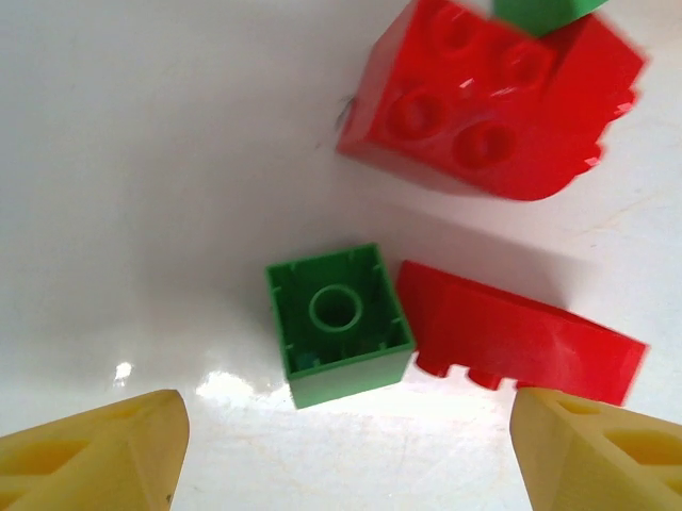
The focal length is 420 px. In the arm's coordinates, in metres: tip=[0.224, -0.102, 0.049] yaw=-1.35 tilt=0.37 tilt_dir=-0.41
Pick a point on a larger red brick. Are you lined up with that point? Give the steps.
Larger red brick: at (491, 101)
Going straight down, the gripper lands at: (338, 388)
Gap right in the picture ≈ 0.032 m
Gap up in the picture ≈ 0.067 m
Picture right, in the arm's axes = (cos(yaw), sin(yaw)) = (cos(-1.35), sin(-1.35)) = (0.219, -0.976)
Picture up, in the arm's axes = (-sin(yaw), cos(yaw)) = (0.976, 0.219)
Move = gap right * picture right + gap up * picture up = 0.032 * (0.219, -0.976) + 0.067 * (0.976, 0.219) = (0.072, -0.017) m
Target = tip + move = (0.224, -0.102) + (0.072, -0.017) = (0.296, -0.119) m
Length of the move = sqrt(0.072^2 + (-0.017)^2) = 0.074 m
Lined up (within 0.02 m)? 0.074 >= 0.02, so no
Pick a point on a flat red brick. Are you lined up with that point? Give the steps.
Flat red brick: at (522, 341)
Going straight down, the gripper lands at: (338, 388)
Gap right in the picture ≈ 0.048 m
Gap up in the picture ≈ 0.010 m
Picture right, in the arm's axes = (cos(yaw), sin(yaw)) = (cos(-1.35), sin(-1.35)) = (0.219, -0.976)
Picture up, in the arm's axes = (-sin(yaw), cos(yaw)) = (0.976, 0.219)
Move = gap right * picture right + gap up * picture up = 0.048 * (0.219, -0.976) + 0.010 * (0.976, 0.219) = (0.020, -0.045) m
Target = tip + move = (0.224, -0.102) + (0.020, -0.045) = (0.244, -0.147) m
Length of the move = sqrt(0.020^2 + (-0.045)^2) = 0.049 m
Lined up (within 0.02 m)? 0.049 >= 0.02, so no
